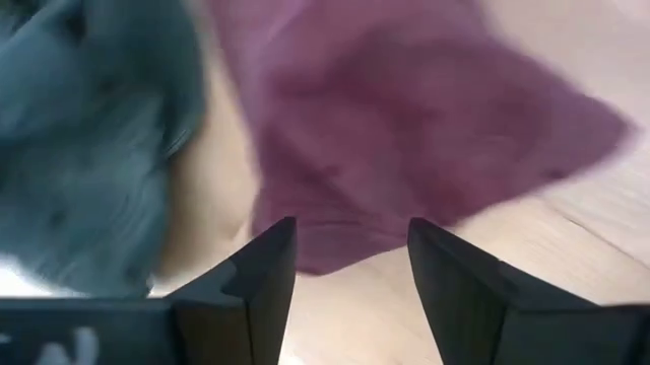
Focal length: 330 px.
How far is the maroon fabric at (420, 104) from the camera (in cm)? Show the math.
Real size ~ 17.0 cm
Endpoints: (254, 139), (555, 77)
Size in the image = sqrt((555 - 254)**2 + (139 - 77)**2) = 307 px
Depth = focal length * real size / size in the image = 330 * 17.0 / 307 = 18.3 cm
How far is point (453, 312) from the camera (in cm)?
8.1
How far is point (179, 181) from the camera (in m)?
0.23
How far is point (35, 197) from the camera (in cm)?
19.1
